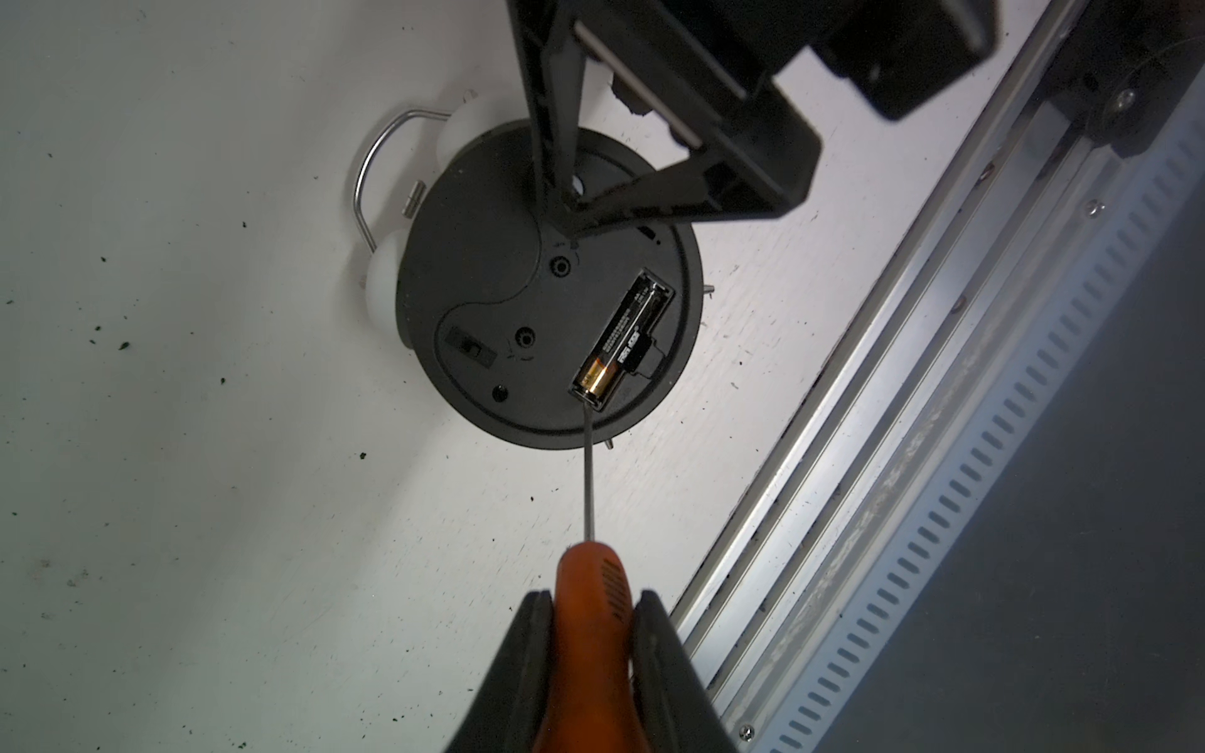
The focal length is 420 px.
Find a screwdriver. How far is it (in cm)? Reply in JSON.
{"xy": [592, 720], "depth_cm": 6.0}
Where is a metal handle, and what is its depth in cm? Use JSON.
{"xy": [412, 113], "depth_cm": 19.7}
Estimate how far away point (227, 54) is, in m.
0.187
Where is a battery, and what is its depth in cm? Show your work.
Location: (625, 341)
Edge pixels: (587, 403), (661, 282)
Span in pixels = √((661 − 587)² + (403 − 282)²) = 142 px
True span ≈ 5.5 cm
Distance = focal length × true span / span in pixels = 420 × 5.5 / 142 = 16.3 cm
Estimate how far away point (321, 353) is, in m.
0.210
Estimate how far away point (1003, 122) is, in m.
0.229
